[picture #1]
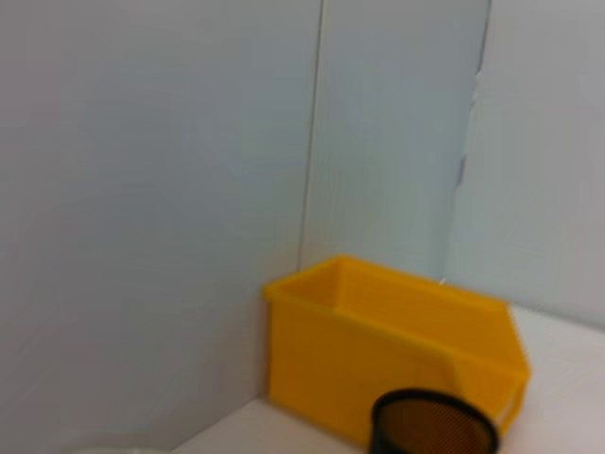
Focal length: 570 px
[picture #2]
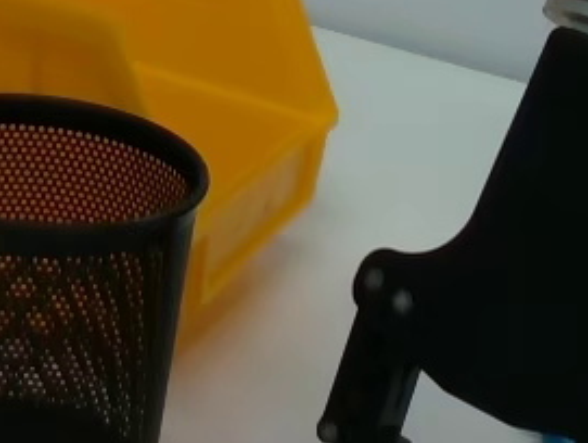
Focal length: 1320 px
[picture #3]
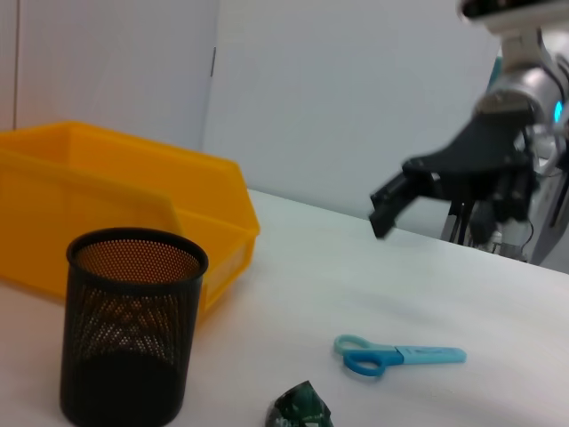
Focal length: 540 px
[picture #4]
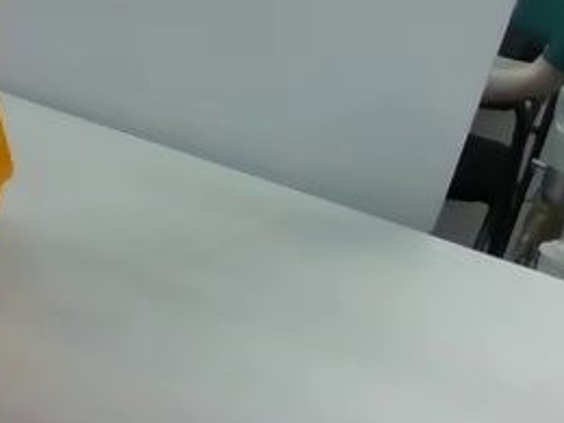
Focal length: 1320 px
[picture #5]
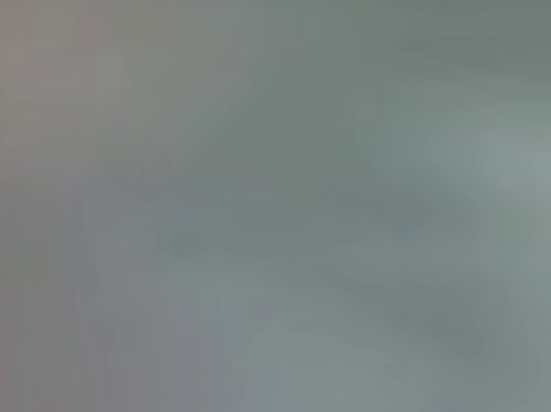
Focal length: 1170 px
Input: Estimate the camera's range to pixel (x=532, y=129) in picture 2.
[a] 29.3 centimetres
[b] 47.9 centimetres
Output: [a]
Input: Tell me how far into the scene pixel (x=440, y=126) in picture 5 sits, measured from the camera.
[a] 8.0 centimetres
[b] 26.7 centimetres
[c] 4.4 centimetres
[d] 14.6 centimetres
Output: [b]
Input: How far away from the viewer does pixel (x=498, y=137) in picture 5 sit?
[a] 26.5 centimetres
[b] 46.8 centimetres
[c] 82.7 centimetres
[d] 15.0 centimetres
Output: [a]
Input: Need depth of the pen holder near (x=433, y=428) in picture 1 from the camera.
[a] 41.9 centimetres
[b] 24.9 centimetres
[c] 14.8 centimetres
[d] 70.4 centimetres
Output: [a]
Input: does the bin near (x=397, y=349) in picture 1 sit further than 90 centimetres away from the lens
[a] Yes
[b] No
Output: [b]
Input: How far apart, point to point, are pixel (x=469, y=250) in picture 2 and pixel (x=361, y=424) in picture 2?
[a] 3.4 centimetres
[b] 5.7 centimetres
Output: [b]
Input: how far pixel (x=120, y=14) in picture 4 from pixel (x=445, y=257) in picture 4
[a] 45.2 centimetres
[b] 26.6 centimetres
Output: [b]
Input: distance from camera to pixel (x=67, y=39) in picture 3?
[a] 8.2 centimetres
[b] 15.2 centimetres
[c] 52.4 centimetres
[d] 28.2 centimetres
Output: [c]
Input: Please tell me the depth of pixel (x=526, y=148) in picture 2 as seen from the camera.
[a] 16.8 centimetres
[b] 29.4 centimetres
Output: [b]
